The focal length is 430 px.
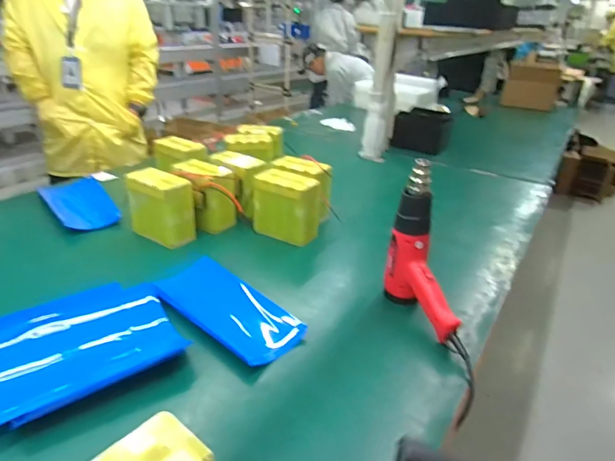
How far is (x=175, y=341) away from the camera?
700 millimetres

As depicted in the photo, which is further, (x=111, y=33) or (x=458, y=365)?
(x=111, y=33)

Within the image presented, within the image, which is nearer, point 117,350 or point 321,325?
point 117,350

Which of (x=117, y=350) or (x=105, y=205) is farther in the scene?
(x=105, y=205)

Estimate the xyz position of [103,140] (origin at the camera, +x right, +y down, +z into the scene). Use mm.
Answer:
(-782, -345, 1646)

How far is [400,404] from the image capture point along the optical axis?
0.592m

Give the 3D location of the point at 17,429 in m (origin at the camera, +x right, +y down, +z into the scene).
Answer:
(-0.371, 0.254, 0.549)

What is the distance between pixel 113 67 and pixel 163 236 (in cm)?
103.1

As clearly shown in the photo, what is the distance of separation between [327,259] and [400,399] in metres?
0.452

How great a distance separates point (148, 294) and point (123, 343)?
100mm

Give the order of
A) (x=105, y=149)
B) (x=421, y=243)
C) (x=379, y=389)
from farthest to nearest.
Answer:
1. (x=105, y=149)
2. (x=421, y=243)
3. (x=379, y=389)

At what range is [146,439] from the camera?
1.257 feet

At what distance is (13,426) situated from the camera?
1.802ft

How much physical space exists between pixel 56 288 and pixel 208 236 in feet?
1.080

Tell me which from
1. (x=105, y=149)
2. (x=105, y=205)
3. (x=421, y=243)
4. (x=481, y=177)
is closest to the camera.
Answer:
(x=421, y=243)

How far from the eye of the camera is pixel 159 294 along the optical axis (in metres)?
0.762

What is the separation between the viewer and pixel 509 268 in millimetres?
935

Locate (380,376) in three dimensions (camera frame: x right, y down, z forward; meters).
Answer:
(0.109, 0.219, 0.642)

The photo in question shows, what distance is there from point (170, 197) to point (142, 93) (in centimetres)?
102.8

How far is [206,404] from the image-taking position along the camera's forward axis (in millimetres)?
592

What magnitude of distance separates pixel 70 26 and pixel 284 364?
1474mm

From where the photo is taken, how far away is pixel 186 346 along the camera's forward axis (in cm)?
69.4

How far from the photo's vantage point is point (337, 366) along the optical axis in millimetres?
653
